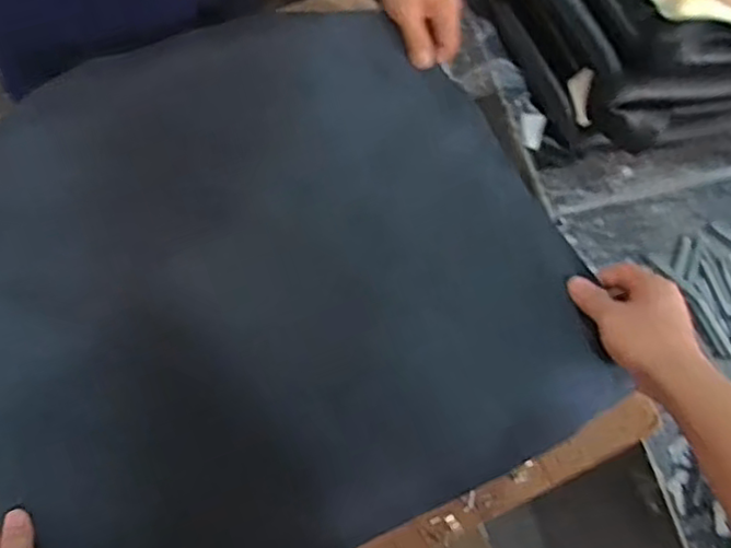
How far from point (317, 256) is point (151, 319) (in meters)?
0.18

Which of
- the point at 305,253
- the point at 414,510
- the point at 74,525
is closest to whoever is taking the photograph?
the point at 74,525

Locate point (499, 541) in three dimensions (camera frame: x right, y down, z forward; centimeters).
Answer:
(33.7, 69.4, 165.9)

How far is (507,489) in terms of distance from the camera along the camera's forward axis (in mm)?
649

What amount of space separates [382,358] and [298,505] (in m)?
0.16

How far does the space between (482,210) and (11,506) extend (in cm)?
51.0

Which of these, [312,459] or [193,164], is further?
[193,164]

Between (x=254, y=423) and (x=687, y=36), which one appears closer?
(x=254, y=423)

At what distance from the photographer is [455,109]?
2.350 feet

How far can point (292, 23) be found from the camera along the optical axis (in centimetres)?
76.9

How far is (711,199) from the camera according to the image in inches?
46.93

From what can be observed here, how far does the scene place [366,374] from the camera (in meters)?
0.62

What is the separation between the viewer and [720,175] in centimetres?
125.1

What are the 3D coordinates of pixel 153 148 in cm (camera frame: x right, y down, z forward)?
(-23.1, -13.3, 69.5)

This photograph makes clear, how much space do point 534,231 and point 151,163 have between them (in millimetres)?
398

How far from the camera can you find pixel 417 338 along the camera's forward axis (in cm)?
61.8

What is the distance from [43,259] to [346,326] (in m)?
0.31

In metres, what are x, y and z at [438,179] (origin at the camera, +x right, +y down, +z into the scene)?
(0.064, -0.086, 0.660)

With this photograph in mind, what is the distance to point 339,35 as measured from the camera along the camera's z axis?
75.3 cm

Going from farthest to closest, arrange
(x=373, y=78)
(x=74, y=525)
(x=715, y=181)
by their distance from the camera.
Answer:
(x=715, y=181), (x=373, y=78), (x=74, y=525)

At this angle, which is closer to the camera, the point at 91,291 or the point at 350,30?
the point at 91,291

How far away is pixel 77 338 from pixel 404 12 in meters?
0.49

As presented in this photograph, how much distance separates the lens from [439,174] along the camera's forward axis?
0.66m
